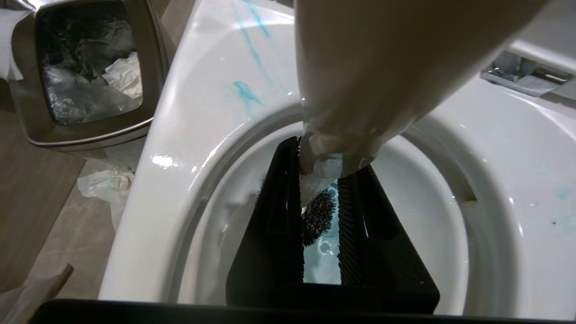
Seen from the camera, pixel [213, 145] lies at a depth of 0.237 meters.
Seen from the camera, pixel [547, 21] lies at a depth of 0.202 meters.
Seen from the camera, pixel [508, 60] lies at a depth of 0.242 meters.
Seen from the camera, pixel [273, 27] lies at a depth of 0.251 meters.
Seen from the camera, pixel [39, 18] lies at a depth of 0.366 meters.
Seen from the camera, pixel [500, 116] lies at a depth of 0.258 meters.
